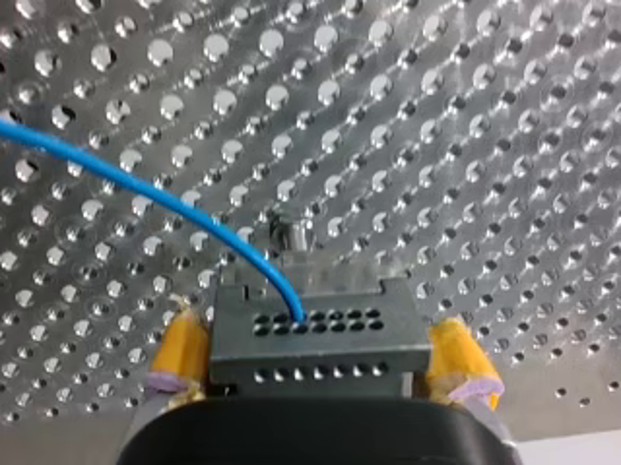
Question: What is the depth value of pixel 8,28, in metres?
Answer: ~0.206 m

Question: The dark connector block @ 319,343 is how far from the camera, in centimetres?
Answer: ~11.1 cm

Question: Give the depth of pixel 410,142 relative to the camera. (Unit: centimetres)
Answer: ~24.0 cm

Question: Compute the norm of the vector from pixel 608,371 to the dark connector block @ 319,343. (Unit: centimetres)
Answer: ~26.6 cm

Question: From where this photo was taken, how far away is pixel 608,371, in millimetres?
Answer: ~316 mm

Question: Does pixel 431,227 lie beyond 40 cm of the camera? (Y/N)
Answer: N

